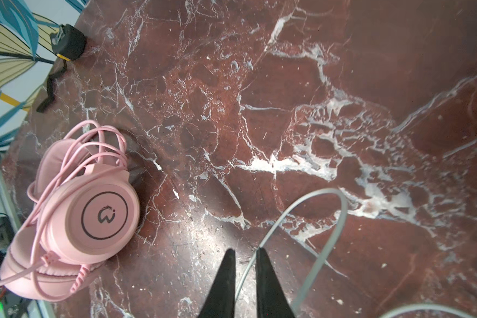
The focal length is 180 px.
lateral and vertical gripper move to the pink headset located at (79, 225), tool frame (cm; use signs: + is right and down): -17.7, 6.9
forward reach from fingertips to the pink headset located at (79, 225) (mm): 85
